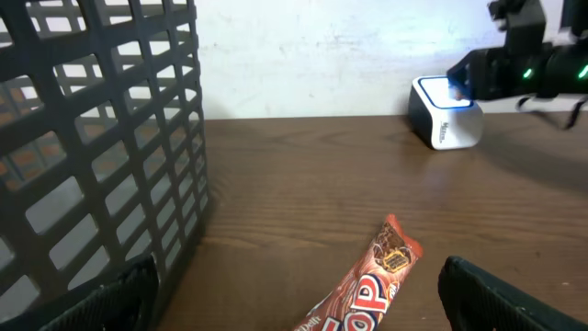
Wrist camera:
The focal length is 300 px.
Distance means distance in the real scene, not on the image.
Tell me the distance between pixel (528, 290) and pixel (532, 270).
26 mm
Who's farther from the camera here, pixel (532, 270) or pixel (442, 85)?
pixel (442, 85)
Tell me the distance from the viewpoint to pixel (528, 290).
269 mm
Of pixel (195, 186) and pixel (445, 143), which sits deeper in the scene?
pixel (445, 143)
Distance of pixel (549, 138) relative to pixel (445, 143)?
203 mm
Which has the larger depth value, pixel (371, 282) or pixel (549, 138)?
pixel (549, 138)
